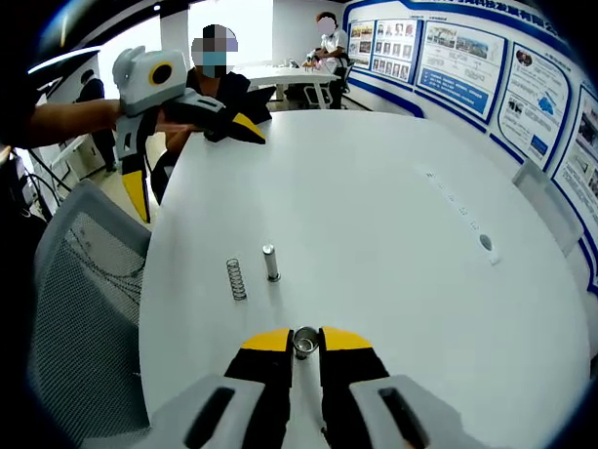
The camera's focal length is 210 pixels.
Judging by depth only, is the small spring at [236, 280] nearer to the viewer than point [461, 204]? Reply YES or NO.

YES.

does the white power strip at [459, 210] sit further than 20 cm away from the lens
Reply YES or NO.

YES.

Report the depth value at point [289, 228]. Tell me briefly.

Estimated at 29.6 cm.

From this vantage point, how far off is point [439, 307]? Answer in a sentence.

I'd say 20.7 cm.

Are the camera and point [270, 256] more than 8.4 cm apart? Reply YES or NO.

YES.

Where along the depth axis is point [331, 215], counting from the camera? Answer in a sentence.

That's 31.6 cm.

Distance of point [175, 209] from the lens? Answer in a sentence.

It's about 32.6 cm away.

